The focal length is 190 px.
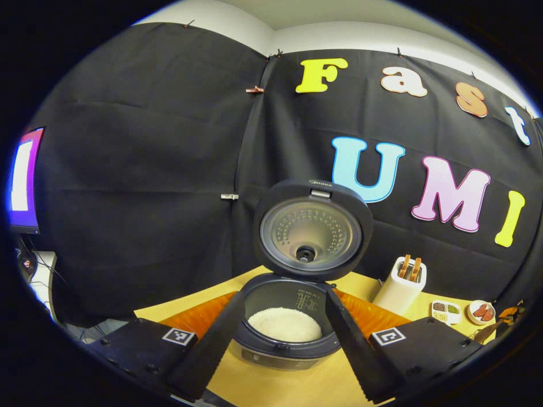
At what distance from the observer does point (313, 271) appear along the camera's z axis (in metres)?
0.37

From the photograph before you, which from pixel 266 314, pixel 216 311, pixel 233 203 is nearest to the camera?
pixel 216 311

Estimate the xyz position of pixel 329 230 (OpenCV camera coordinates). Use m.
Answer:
(0.105, 0.057, 0.322)

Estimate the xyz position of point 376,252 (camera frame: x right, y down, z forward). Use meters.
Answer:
(0.436, 0.233, 0.659)

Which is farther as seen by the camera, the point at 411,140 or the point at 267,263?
the point at 411,140

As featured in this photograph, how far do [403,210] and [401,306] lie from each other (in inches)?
16.84

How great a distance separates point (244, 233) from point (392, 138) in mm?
916

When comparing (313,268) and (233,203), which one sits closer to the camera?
(313,268)

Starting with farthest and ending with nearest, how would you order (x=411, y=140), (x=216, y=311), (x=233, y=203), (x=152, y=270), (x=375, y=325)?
(x=233, y=203), (x=152, y=270), (x=411, y=140), (x=216, y=311), (x=375, y=325)

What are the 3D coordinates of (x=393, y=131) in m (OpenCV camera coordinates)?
(0.511, -0.356, 0.603)

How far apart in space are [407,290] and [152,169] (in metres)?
1.00

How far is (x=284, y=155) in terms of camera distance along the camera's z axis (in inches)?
34.38

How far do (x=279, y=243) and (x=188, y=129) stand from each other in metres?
0.70

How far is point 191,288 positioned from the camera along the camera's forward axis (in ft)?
2.84

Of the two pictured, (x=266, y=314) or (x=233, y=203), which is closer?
(x=266, y=314)

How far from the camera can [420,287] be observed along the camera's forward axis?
1.084 feet

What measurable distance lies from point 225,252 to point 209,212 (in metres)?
0.30

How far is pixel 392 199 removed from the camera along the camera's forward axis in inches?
24.68

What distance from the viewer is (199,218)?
867 millimetres

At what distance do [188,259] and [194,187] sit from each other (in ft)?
1.37

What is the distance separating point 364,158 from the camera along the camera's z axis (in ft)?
2.24

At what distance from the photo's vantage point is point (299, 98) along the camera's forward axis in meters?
0.82

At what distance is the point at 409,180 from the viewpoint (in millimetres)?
584
